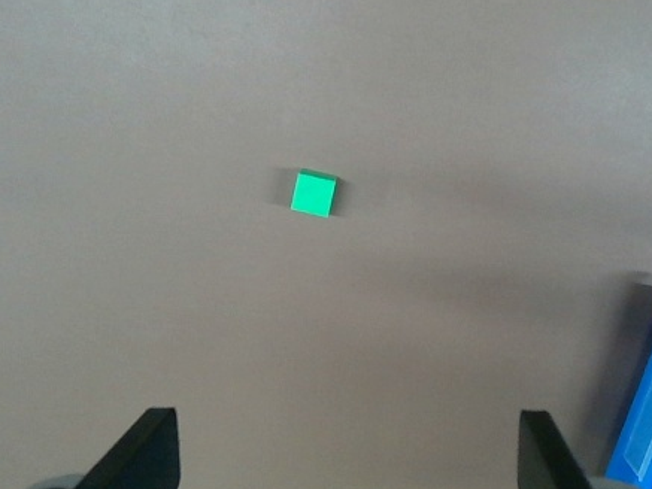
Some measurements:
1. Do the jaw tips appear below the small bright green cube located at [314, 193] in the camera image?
yes
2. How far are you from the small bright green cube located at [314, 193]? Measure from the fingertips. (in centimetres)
38.0
